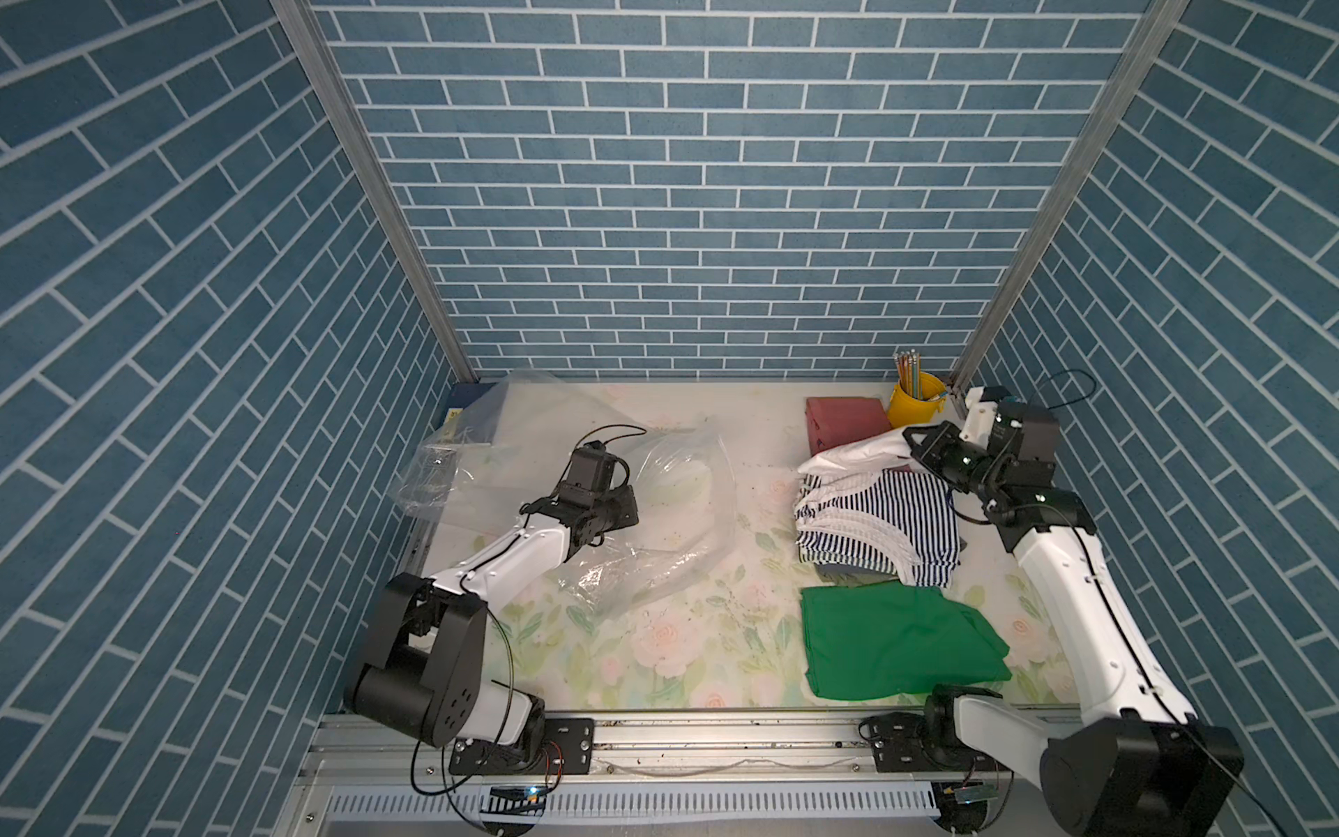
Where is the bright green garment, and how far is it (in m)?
(868, 639), 0.849 m
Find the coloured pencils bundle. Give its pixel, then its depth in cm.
(908, 362), 104.3 cm
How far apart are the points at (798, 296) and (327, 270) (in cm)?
84.6
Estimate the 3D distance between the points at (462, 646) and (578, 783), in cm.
44.6
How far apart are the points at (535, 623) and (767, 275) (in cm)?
78.5
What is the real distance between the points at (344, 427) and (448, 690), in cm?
57.3
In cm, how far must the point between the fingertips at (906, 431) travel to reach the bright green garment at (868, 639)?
35.1
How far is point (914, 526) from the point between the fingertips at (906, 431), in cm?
21.3
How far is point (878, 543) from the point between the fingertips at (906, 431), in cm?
21.9
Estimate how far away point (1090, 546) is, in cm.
50.3
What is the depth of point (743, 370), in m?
1.247
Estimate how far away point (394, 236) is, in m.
0.949
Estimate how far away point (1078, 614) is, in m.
0.460
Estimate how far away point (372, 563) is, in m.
0.891
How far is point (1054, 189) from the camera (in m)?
0.909
